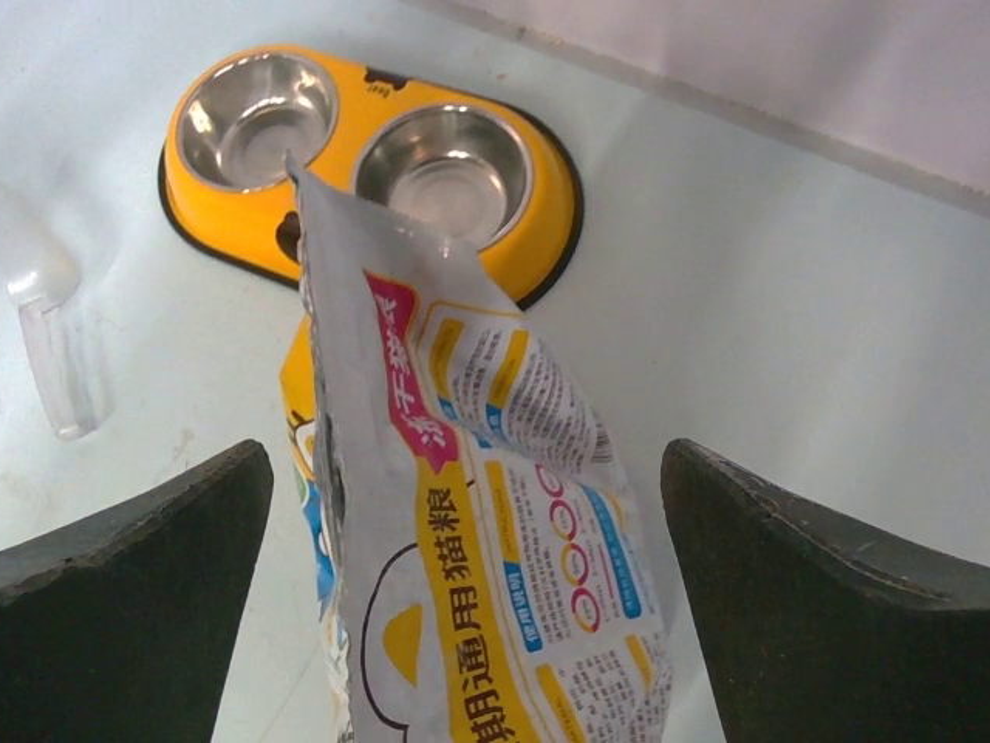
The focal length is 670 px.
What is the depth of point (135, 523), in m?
0.096
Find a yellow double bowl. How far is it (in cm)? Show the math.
Location: (412, 143)
Edges: (170, 131), (575, 243)
Size in the image = sqrt((575 - 170)^2 + (243 - 131)^2) = 420 px
Real size ≈ 34.6 cm
Depth = focal length * real size / size in the image = 670 * 34.6 / 420 = 55.2 cm
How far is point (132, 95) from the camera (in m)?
0.628
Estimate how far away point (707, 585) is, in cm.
12.0
